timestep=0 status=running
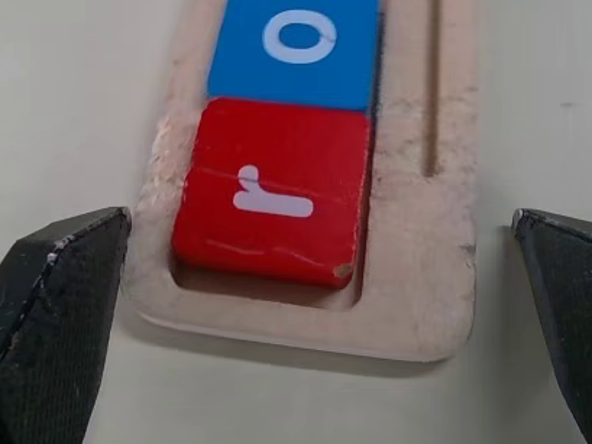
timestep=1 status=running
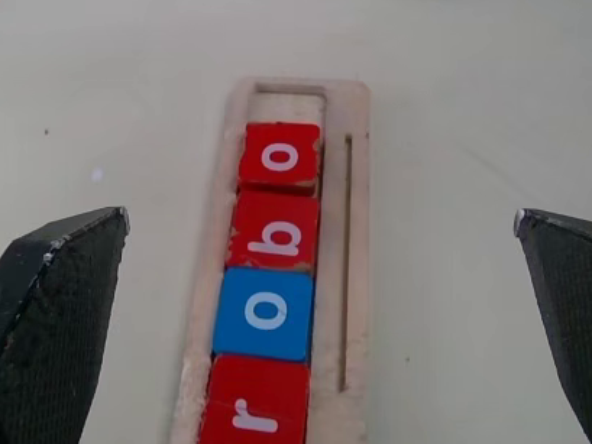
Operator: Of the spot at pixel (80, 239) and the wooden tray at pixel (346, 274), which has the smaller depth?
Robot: The spot at pixel (80, 239).
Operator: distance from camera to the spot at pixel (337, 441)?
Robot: 17.8 centimetres.
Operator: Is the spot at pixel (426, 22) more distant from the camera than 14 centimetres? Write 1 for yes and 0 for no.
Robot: 1
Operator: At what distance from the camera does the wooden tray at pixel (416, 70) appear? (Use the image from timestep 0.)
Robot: 10.9 centimetres.
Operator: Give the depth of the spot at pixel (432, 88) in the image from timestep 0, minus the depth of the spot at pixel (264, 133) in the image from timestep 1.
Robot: -12.2 centimetres.
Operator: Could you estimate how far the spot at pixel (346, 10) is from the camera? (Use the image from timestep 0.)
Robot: 10.8 centimetres.
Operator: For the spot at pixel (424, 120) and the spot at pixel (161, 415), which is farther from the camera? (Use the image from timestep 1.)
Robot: The spot at pixel (424, 120).
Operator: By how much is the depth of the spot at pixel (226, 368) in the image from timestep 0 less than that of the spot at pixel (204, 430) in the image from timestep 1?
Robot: 8.0 centimetres.
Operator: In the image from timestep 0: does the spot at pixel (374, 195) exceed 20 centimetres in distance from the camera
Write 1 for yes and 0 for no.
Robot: 0
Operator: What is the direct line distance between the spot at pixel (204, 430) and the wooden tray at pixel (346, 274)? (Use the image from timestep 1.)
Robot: 7.2 centimetres.
